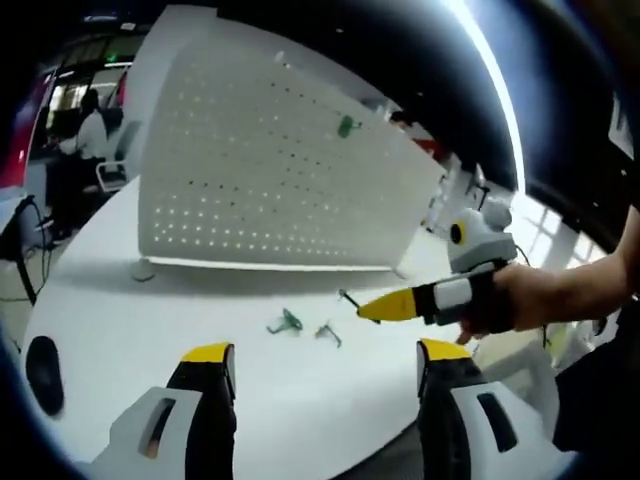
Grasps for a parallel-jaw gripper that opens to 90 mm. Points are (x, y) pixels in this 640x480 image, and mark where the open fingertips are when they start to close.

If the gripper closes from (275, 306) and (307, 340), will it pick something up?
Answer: Yes

